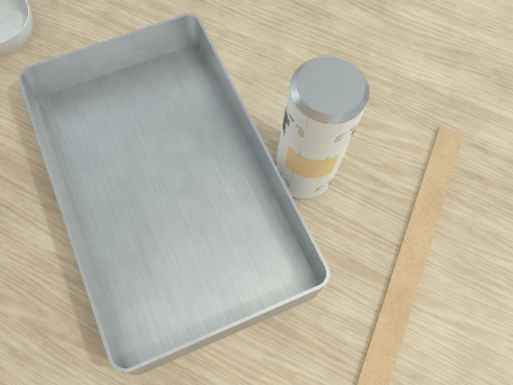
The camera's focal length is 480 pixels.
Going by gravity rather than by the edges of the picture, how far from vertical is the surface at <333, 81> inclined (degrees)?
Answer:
90
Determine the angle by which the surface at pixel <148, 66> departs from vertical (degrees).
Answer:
88
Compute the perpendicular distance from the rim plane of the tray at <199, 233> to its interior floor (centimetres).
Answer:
4
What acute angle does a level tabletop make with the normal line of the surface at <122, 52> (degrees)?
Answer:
0
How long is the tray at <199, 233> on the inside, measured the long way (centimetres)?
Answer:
28
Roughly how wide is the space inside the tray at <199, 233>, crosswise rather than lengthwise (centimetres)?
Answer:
17
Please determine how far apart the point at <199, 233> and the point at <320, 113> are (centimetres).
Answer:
16
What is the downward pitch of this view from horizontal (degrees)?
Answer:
66
